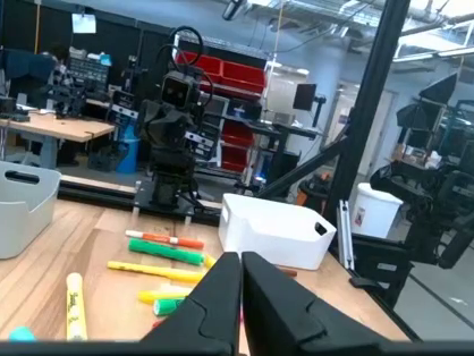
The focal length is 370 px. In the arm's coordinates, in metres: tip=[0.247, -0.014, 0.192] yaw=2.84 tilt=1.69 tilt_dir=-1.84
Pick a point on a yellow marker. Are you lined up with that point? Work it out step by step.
Yellow marker: pixel (76, 330)
Spot straight below the gripper: below the picture
Gap right in the picture ≈ -0.103 m
Gap up in the picture ≈ 0.218 m
Picture right, in the arm's axes = (cos(yaw), sin(yaw)) = (cos(2.84), sin(2.84)) = (-0.955, 0.297)
Picture up, in the arm's axes = (-sin(yaw), cos(yaw)) = (-0.297, -0.955)
Move = gap right × picture right + gap up × picture up = -0.103 × (-0.955, 0.297) + 0.218 × (-0.297, -0.955) = (0.034, -0.239) m
Goal = tip + move = (0.247, -0.014) + (0.034, -0.239) = (0.281, -0.253) m
Length of the move = √(0.034² + (-0.239)²) = 0.241 m
Lined up (within 0.02 m)? 0.241 ≥ 0.02, so no
